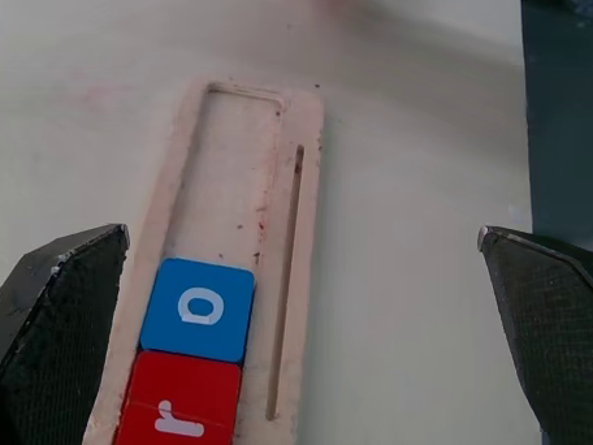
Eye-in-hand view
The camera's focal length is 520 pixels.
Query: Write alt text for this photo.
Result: A pale wooden tray holding a blue tile and a red tile lies on a white surface between two black gripper fingers.
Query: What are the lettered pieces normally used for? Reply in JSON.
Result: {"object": "letter tiles", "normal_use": "learning letters and spelling words"}
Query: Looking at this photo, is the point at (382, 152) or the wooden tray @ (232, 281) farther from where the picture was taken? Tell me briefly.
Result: The point at (382, 152) is further.
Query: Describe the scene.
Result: A long, pale wooden tray with a narrow groove along one side lies on a whitish surface. A blue tile and a red tile, each with a white letter, sit at its near end, while the far end is empty. Black gripper fingers show at the left and right, and something dark runs down the right edge.
